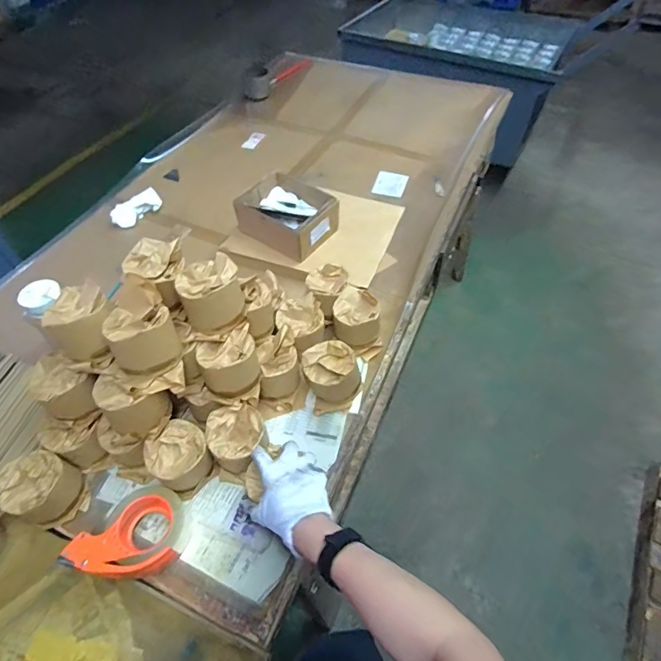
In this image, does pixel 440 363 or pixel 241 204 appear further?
pixel 440 363

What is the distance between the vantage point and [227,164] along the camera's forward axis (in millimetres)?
1339

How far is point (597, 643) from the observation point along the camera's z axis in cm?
148.8

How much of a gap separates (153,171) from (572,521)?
1.921m

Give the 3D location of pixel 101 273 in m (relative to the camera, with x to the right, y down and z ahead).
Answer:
(-0.595, -0.149, 1.110)

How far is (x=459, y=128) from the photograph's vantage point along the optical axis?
1.392 metres

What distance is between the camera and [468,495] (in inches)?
60.78

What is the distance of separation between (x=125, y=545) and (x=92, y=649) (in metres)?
0.133

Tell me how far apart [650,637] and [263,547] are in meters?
1.308

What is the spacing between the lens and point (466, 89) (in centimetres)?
154.6

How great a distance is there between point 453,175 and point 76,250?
1.061 m

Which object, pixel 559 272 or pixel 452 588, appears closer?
pixel 452 588

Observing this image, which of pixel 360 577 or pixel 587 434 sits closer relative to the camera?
pixel 360 577

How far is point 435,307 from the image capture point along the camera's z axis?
2.126 metres

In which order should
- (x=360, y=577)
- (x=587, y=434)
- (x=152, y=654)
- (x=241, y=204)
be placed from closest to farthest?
(x=360, y=577)
(x=152, y=654)
(x=241, y=204)
(x=587, y=434)

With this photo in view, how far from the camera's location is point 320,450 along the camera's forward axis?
76.3 cm

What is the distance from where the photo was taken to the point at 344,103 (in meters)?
1.506

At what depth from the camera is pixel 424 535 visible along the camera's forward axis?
145.0 cm

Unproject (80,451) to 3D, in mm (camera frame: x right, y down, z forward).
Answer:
(-434, 210, 740)

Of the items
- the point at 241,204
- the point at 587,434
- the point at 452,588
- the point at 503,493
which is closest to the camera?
the point at 241,204

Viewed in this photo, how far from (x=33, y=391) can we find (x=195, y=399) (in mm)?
238

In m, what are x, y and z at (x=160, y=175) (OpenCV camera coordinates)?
(-0.519, -0.472, 1.299)

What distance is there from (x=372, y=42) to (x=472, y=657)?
2.721 metres
